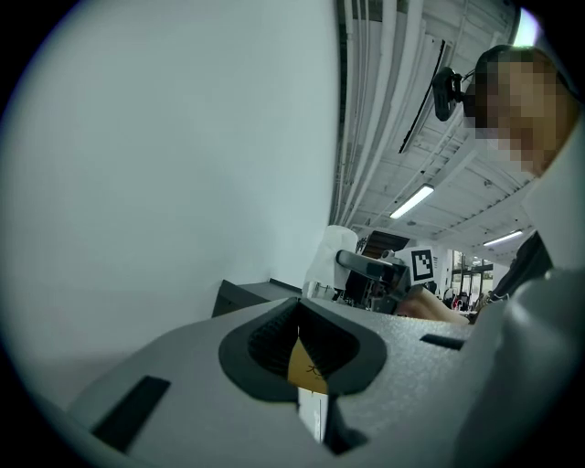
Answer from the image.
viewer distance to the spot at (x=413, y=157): 146.2 cm
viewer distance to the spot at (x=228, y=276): 16.9 cm
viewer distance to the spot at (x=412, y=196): 173.9 cm
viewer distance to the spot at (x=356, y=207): 258.4 cm
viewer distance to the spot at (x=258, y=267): 24.7 cm
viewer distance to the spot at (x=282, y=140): 22.3 cm
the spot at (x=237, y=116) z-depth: 11.3 cm
